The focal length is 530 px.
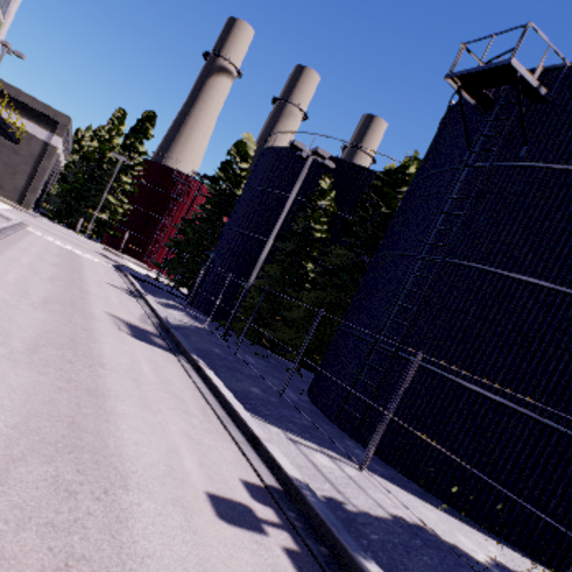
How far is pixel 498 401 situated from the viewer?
13.5m

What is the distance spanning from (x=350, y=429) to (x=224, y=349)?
770 cm

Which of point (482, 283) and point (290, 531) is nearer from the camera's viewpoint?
point (290, 531)

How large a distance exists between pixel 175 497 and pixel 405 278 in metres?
12.4

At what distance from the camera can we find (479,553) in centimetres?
1041

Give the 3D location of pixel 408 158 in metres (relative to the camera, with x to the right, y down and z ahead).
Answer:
(6.17, -6.45, 28.19)

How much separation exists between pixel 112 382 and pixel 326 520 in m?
4.90

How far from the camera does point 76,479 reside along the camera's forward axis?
5614mm

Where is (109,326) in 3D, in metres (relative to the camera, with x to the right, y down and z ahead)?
(-5.32, 1.24, 15.29)

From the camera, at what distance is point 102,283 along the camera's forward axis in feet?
82.3

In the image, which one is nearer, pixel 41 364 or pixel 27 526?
pixel 27 526

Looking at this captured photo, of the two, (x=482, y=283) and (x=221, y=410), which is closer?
(x=221, y=410)

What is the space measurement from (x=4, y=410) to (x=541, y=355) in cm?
1202

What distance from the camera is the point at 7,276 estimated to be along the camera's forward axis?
49.4ft

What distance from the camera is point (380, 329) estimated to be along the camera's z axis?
16.4 meters

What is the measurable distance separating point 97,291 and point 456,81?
15.1 metres

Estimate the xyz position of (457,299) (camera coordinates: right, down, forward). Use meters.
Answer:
(4.75, 0.45, 15.21)

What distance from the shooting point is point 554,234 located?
46.3 feet

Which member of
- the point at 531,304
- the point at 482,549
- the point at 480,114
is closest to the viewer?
the point at 482,549

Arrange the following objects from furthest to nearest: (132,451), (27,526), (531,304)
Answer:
(531,304) > (132,451) > (27,526)

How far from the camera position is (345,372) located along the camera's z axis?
17.8 m

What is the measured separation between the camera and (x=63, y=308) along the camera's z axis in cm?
1458

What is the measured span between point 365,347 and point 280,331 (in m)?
9.87
